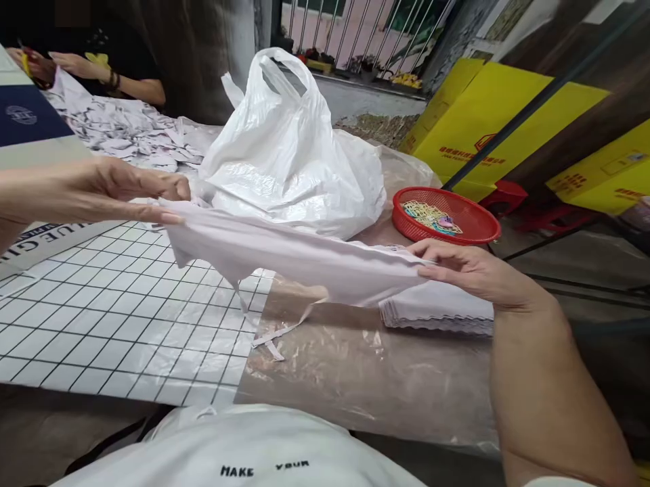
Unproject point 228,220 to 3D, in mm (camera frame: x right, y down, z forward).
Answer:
(-87, -28, 188)

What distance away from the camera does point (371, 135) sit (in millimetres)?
1825

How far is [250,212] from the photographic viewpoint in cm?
41.9

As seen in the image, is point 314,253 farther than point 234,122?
No

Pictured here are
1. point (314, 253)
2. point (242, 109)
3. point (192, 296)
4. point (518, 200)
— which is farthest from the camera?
point (518, 200)

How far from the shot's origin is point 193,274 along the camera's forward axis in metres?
0.43

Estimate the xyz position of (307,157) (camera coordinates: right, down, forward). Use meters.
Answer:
(-0.036, -0.225, 0.426)

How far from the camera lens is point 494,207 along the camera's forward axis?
226.7 centimetres

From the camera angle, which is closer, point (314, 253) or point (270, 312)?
point (314, 253)

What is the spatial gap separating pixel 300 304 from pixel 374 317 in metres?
0.16

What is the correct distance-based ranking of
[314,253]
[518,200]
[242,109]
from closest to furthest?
[314,253] → [242,109] → [518,200]

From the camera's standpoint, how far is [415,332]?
0.46m

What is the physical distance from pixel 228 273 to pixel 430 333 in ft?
1.44

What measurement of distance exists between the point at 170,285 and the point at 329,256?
1.207 ft

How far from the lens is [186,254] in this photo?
22.6cm

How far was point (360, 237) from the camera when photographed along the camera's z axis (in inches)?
24.72

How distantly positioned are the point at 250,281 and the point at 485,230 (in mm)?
709

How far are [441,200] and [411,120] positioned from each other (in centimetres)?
128.7

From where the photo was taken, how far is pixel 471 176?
5.378 ft

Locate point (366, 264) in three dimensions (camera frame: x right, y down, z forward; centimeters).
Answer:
(4.4, 3.1, 23.9)

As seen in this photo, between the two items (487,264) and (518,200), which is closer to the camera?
(487,264)

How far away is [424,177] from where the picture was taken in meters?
0.78

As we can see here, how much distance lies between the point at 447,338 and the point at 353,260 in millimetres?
405
